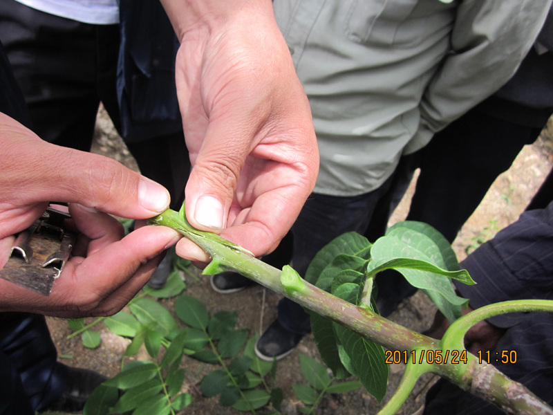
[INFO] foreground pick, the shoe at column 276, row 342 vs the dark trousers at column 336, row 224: the dark trousers
